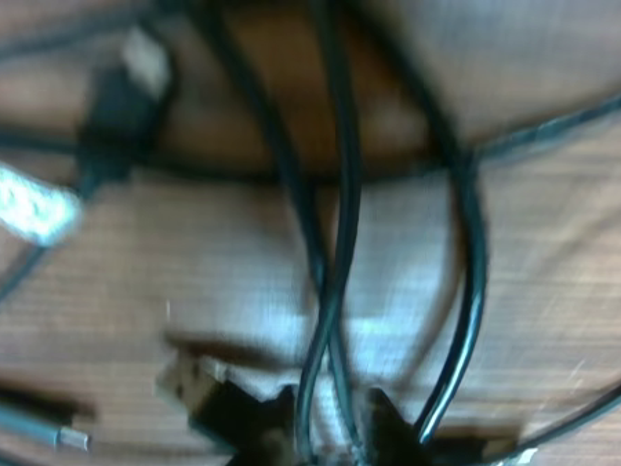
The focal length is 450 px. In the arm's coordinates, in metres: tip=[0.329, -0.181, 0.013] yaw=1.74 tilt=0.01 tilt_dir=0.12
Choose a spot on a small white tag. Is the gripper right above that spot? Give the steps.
Small white tag: at (33, 207)
Going straight down, the gripper lands at: (333, 353)
Gap right in the picture: about -0.059 m
Gap up in the picture: about 0.041 m
Picture right, in the arm's axes = (cos(yaw), sin(yaw)) = (cos(1.74), sin(1.74)) = (-0.168, 0.986)
Picture up, in the arm's axes = (-sin(yaw), cos(yaw)) = (-0.986, -0.168)
Move = gap right * picture right + gap up * picture up = -0.059 * (-0.168, 0.986) + 0.041 * (-0.986, -0.168) = (-0.031, -0.065) m
Goal = tip + move = (0.329, -0.181) + (-0.031, -0.065) = (0.298, -0.246) m
Length of the move = sqrt((-0.031)^2 + (-0.065)^2) = 0.072 m
Lined up (within 0.02 m)? 0.072 >= 0.02, so no
